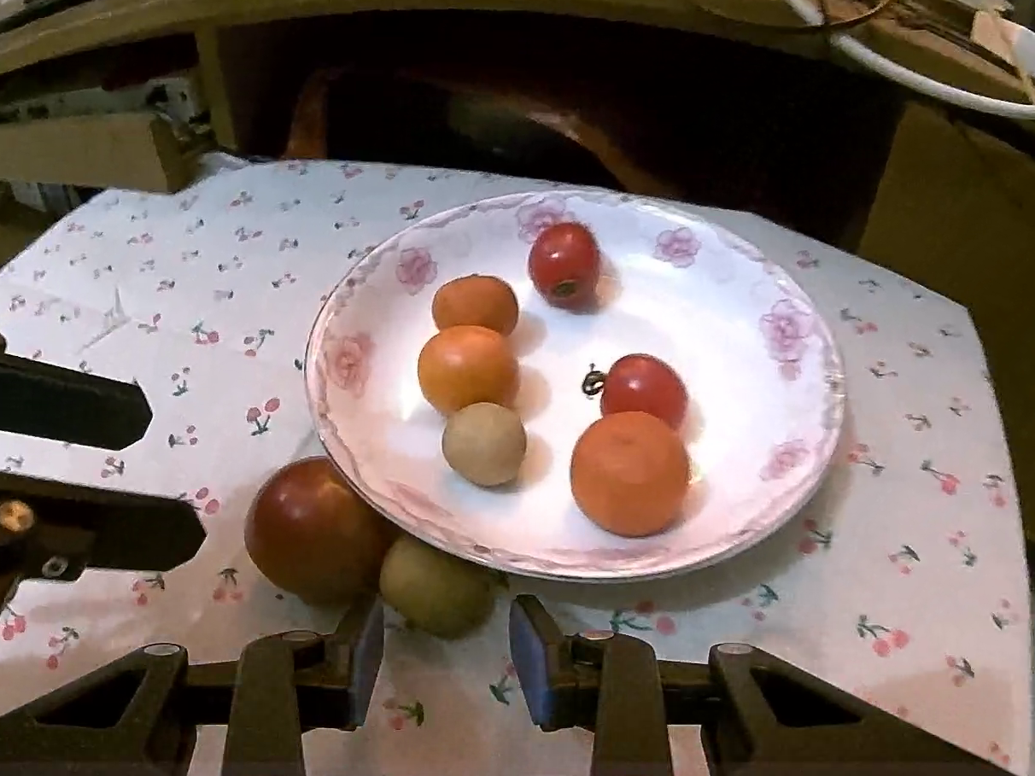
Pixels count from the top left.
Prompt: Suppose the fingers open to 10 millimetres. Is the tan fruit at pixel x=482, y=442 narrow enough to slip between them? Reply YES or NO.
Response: NO.

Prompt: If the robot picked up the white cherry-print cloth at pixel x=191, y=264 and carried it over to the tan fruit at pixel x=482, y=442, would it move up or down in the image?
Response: Down.

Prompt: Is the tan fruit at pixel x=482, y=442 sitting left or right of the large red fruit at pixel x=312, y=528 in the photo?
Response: Right.

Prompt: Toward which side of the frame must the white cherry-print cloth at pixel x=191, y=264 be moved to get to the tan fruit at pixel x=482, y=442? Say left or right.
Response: Right.

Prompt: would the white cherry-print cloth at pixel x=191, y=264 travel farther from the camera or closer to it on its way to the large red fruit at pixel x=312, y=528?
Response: Closer.

